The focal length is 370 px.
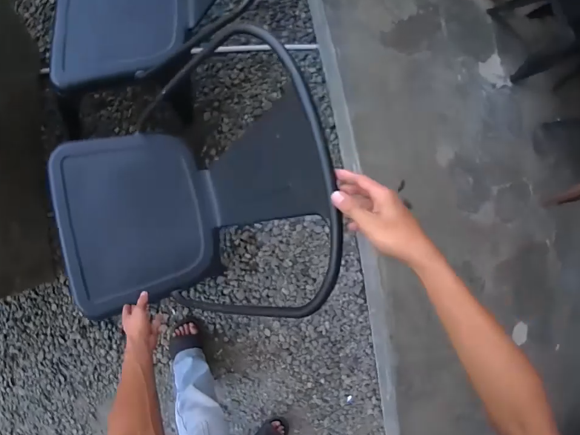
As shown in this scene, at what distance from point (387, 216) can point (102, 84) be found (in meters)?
0.735

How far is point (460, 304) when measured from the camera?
0.368 meters

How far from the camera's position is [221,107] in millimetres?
1247

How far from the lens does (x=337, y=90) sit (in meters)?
1.249

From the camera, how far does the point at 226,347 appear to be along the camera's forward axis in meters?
1.212

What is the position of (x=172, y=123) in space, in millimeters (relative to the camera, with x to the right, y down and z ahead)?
(-410, -325, 1230)

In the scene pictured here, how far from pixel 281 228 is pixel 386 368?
25.07 inches

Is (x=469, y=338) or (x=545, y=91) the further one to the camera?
(x=545, y=91)

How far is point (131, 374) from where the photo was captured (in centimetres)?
48.5

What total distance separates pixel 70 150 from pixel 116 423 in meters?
0.593

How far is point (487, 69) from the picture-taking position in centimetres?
141.4

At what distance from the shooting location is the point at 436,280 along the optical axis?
1.260 ft

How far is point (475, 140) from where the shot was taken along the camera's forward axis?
1.345 m

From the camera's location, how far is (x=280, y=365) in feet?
4.136

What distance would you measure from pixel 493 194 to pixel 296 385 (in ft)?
3.506

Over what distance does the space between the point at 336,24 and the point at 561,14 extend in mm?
1197

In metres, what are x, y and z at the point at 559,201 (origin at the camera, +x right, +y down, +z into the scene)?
(1.271, -0.054, 1.427)

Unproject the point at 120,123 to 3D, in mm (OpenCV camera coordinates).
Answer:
(-567, -304, 1122)

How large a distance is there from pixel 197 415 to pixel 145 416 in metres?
0.397
